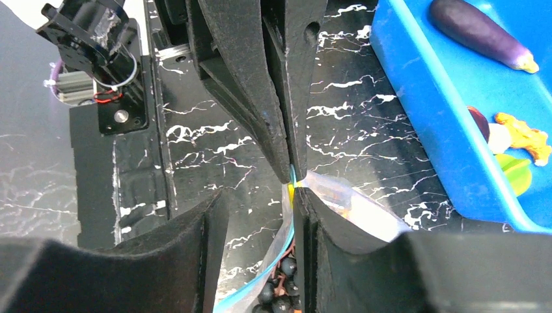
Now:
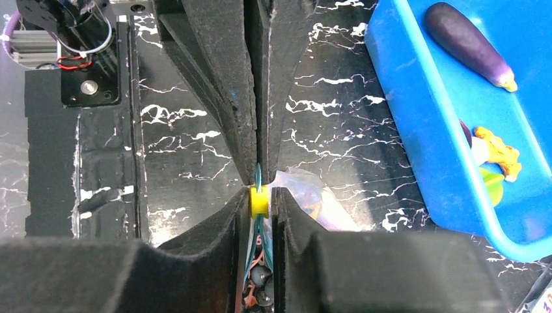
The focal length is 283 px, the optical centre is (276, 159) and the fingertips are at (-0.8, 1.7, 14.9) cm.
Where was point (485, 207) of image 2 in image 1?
[505, 193]
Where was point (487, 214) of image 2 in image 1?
[508, 200]
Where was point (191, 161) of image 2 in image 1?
[214, 173]
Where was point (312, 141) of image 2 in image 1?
[327, 144]
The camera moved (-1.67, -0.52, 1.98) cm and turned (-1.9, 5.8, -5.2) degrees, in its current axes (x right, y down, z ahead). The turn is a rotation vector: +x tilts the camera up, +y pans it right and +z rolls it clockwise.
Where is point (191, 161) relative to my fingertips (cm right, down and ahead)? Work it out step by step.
Match in image 1: (214, 173)
Lens distortion: small
Without the rotation = (214, 173) rotated by (1.9, -5.8, 5.2) degrees = (183, 157)
Parallax in x = 183 - 191 = -8 px, too small to triangulate
Depth by eye: about 37.1 cm
Right of the camera = (x - centre x) * depth / focal length = (191 - 276) * 37.1 / 283 = -11.1 cm
Down from the camera = (y - centre y) * depth / focal length = (161 - 159) * 37.1 / 283 = 0.3 cm
Offset = (right, down, depth) - fingertips = (-11.1, 0.3, 37.1) - (-0.8, 1.7, 14.9) = (-10.3, -1.4, 22.2) cm
Between the fingers? no
